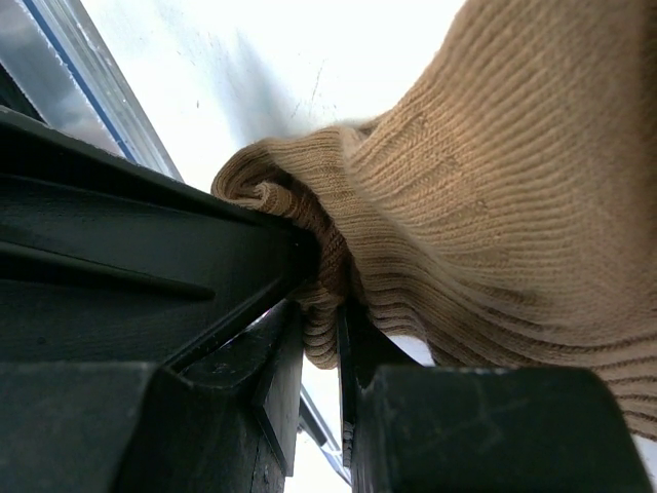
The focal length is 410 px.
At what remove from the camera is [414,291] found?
10.8 cm

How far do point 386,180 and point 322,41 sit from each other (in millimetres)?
33

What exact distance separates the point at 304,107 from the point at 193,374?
2.74 inches

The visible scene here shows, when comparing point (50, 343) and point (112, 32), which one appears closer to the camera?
point (50, 343)

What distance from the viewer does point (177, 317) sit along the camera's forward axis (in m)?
0.09

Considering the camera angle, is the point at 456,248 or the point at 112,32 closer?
the point at 456,248

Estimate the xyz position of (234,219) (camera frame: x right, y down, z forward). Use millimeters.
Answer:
(-26, -6, 101)

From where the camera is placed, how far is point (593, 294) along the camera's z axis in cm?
6.8

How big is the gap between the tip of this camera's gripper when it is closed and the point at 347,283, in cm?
3.1

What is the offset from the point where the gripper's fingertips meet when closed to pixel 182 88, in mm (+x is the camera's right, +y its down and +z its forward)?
(-55, -79, 8)

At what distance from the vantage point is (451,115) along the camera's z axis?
63 millimetres

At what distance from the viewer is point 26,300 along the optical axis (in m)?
0.07

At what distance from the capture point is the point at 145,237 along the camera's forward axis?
0.09 metres

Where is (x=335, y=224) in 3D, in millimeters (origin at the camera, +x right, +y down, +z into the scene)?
(0, -5, 106)

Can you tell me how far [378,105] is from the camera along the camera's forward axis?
0.08 metres

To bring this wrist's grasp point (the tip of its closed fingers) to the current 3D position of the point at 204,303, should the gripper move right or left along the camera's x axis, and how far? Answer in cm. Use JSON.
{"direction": "left", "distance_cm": 2.4}

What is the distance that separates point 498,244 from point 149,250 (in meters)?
0.07

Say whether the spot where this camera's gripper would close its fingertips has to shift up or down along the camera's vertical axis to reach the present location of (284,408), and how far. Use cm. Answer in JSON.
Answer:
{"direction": "down", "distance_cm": 1.8}

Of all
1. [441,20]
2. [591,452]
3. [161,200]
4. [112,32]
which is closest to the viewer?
[591,452]

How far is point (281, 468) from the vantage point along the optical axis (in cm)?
9.0

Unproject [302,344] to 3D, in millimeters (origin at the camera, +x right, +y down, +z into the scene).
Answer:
(-11, 31, 125)

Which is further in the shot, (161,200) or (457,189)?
(161,200)

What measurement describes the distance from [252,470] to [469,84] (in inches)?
2.82

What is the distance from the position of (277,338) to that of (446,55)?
2.65 inches

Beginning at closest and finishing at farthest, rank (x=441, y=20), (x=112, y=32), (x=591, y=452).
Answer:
(x=591, y=452) → (x=441, y=20) → (x=112, y=32)

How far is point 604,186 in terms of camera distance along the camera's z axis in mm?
56

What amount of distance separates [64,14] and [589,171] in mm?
255
